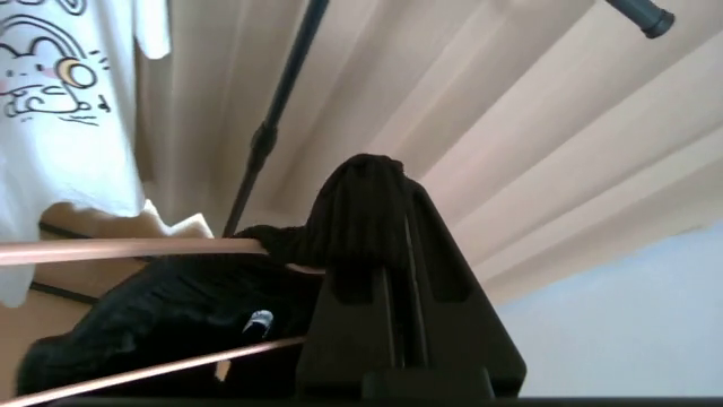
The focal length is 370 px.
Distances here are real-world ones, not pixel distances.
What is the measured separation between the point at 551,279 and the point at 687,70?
0.721 m

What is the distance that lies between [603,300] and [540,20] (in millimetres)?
806

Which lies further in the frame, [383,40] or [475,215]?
[475,215]

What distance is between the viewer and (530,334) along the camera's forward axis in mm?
1179

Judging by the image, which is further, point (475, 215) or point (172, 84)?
point (475, 215)

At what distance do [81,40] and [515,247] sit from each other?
3.545 ft

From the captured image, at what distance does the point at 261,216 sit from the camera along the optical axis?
1.187m

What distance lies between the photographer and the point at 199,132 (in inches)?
35.06

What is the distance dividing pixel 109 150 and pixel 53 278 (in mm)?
588

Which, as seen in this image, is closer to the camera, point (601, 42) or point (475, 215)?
point (601, 42)

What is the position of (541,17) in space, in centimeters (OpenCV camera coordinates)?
(27.7, -28.4, 56.1)

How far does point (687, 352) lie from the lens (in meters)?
0.802

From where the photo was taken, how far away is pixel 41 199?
75.8cm

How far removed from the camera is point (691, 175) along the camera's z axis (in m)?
0.795

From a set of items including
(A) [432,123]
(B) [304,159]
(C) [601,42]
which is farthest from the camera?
(B) [304,159]

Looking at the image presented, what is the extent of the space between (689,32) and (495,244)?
2.157 ft

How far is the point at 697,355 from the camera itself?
0.783 meters

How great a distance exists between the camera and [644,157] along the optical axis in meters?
0.762

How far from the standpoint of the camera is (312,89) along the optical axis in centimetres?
76.0

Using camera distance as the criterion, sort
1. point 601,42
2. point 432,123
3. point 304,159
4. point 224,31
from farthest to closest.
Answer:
point 304,159 → point 432,123 → point 224,31 → point 601,42

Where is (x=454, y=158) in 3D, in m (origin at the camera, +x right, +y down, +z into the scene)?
(0.206, -0.098, 0.810)

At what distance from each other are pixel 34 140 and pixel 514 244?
112.8 centimetres

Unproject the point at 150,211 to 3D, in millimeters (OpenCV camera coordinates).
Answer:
(-708, 28, 1239)
